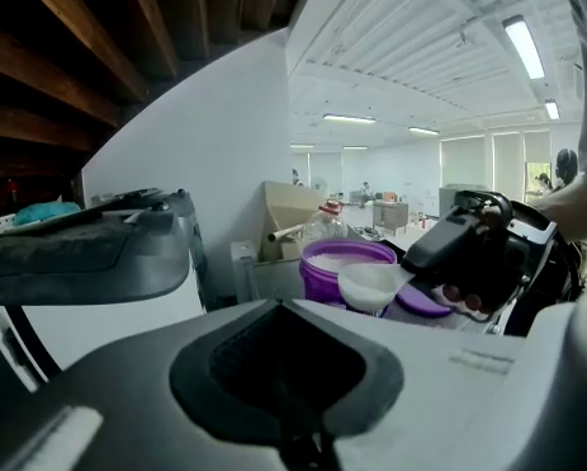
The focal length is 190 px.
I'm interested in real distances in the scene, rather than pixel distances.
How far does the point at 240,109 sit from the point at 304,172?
169.16 inches

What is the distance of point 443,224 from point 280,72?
1742mm

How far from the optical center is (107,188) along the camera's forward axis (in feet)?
3.359

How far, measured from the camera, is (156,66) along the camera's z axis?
2.370 ft

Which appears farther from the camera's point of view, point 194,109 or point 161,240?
point 194,109

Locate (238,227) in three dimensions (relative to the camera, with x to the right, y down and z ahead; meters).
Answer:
(-0.443, -0.057, 1.521)

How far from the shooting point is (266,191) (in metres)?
1.448

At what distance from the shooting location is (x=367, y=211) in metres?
5.482

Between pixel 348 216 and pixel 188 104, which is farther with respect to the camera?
pixel 348 216

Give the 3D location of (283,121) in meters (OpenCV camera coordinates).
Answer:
(-0.072, -0.941, 1.406)

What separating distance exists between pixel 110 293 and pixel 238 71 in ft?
5.364

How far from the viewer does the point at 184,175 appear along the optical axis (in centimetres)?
123.9

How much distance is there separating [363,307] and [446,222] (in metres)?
0.125

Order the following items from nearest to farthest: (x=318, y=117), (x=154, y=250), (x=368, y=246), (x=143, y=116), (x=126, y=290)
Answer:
(x=126, y=290) → (x=154, y=250) → (x=368, y=246) → (x=143, y=116) → (x=318, y=117)

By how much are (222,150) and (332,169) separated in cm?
490.4

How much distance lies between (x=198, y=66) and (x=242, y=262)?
1.431 metres

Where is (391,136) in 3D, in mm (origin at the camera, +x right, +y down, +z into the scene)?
(2801, -2679, 4663)

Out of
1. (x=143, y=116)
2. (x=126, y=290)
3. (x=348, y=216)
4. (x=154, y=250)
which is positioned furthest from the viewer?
(x=348, y=216)

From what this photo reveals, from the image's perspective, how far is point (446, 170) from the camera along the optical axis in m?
4.632

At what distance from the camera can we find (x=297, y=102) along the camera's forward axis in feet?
9.669

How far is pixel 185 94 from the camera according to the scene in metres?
1.032

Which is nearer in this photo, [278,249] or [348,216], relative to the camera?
[278,249]

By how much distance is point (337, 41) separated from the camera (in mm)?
1371
